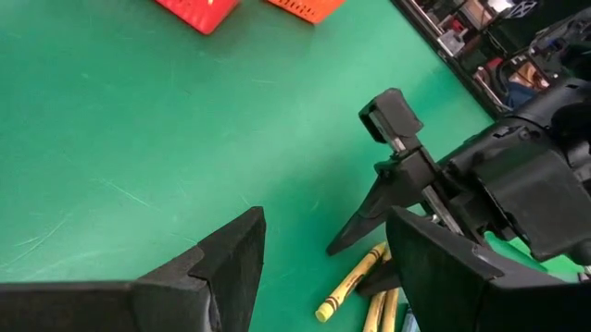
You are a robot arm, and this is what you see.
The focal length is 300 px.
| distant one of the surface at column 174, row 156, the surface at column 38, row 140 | the surface at column 174, row 156 |
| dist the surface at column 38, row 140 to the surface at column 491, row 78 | 30 in |
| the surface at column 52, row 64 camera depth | 6 in |
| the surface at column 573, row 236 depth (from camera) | 5 in |
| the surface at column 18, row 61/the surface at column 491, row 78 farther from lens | the surface at column 491, row 78 |
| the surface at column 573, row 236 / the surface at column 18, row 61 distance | 11 in |
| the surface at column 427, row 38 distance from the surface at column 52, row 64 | 27 in |
